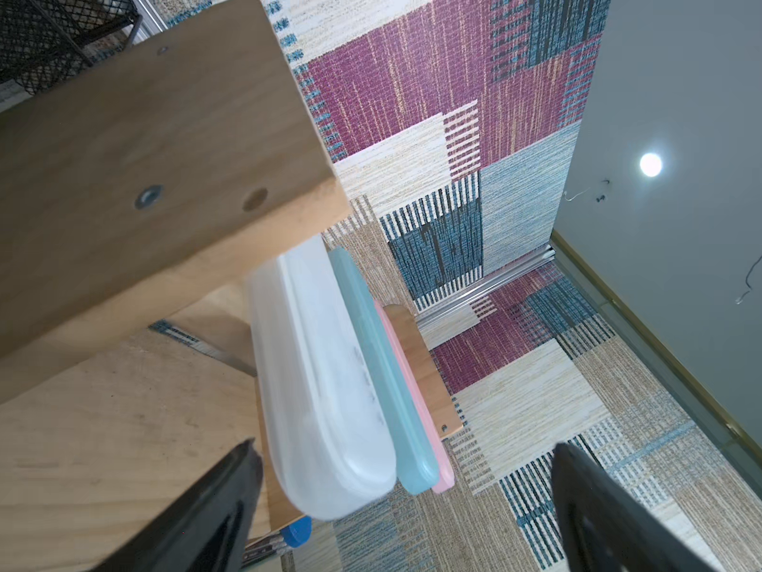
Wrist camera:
depth to the light blue case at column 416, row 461 (centimeters): 21.1
sideways and up-down end effector shift to the light blue case (centimeters; use signs: + is right and up): [0.5, -10.8]
